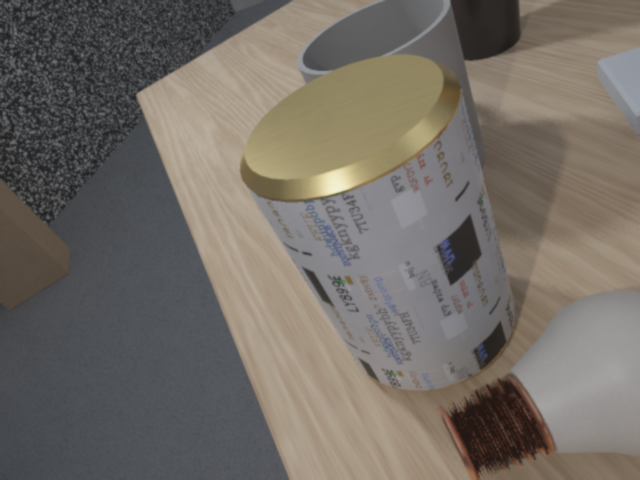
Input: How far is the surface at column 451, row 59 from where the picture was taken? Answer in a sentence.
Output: From the lens, the surface at column 451, row 59 is about 0.238 meters away.
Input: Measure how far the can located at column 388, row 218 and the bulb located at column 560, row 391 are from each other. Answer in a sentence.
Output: A string stretched from the can located at column 388, row 218 to the bulb located at column 560, row 391 would measure 0.068 meters.
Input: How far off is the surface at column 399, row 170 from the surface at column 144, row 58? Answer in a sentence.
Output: From the surface at column 144, row 58 to the surface at column 399, row 170 it is 3.028 meters.
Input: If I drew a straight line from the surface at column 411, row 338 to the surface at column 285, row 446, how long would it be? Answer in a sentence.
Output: The Euclidean distance from the surface at column 411, row 338 to the surface at column 285, row 446 measures 0.077 meters.
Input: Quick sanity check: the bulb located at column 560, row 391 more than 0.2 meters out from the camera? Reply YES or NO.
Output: NO
